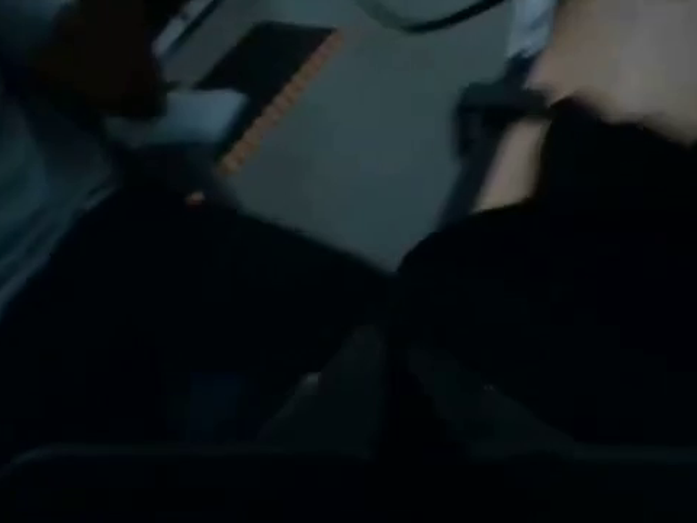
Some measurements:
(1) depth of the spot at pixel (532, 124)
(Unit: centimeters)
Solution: Measured from the camera, the spot at pixel (532, 124) is 29.8cm away.
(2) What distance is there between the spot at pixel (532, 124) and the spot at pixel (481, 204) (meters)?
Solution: The spot at pixel (532, 124) and the spot at pixel (481, 204) sit about 0.070m from each other.
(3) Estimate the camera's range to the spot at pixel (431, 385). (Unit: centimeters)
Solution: Along the camera's viewing axis, the spot at pixel (431, 385) is 7.7cm out.
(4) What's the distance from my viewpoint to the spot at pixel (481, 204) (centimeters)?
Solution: The spot at pixel (481, 204) lies at roughly 27.5cm from the camera.
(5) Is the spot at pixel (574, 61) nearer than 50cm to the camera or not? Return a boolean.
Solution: True
